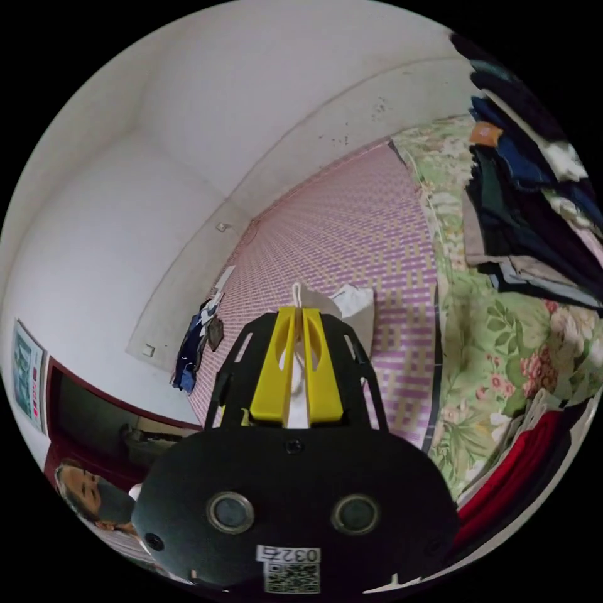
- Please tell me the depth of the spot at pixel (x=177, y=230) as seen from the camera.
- About 151.9 centimetres
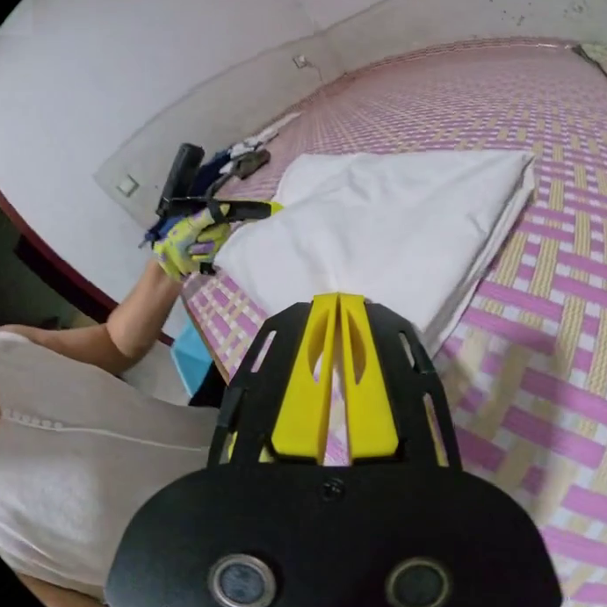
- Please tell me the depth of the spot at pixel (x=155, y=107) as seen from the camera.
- About 111.7 centimetres
